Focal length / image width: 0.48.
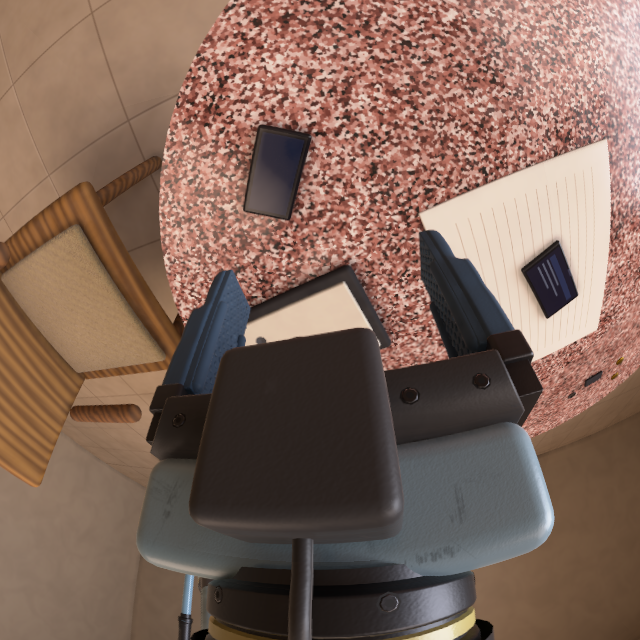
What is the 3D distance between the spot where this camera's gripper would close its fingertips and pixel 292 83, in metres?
0.215

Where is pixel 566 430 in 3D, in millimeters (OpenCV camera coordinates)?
(2890, 1296, 2643)

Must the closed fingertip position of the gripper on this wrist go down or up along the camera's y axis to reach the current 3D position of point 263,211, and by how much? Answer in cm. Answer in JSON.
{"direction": "up", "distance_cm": 9.3}

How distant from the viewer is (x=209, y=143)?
0.269 m

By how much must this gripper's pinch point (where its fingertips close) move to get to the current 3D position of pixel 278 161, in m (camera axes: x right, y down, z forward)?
(-0.046, -0.134, 0.124)

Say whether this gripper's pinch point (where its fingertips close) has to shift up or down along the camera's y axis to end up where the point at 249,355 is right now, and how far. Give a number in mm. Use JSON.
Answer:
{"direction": "down", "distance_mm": 32}

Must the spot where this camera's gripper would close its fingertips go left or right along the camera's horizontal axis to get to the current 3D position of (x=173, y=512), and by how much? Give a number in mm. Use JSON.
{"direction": "left", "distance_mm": 38}

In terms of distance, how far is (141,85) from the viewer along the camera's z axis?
70.7cm

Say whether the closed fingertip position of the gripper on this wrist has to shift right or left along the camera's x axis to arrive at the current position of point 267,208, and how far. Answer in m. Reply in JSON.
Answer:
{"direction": "left", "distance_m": 0.061}

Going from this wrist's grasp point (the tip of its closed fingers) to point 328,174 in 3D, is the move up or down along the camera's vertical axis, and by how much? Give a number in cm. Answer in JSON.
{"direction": "up", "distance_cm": 12.7}

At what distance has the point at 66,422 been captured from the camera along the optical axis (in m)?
2.425

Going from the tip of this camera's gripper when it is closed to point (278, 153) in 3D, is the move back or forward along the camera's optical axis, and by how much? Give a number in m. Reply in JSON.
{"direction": "forward", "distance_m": 0.118}

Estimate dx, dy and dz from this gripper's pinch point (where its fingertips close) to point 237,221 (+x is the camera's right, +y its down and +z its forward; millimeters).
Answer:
(-99, -88, 176)

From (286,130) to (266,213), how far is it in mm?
94

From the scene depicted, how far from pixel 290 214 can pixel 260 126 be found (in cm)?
10.2

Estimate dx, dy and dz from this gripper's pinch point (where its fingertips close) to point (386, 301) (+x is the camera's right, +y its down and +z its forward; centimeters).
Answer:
(8.6, 0.0, 25.7)

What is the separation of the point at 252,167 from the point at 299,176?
0.049m

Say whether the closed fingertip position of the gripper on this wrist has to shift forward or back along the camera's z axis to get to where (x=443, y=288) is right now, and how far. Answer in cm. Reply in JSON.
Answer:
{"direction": "back", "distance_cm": 4.8}

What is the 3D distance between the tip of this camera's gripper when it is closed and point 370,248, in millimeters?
219

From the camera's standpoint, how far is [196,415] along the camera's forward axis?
76mm
